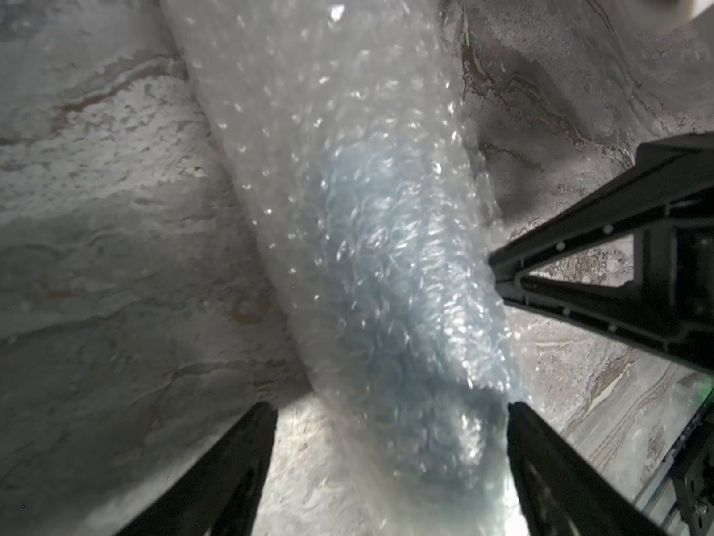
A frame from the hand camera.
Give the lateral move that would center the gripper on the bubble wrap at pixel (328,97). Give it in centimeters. left: 2.0 cm
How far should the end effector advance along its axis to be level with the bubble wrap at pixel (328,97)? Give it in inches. about 1.7 in
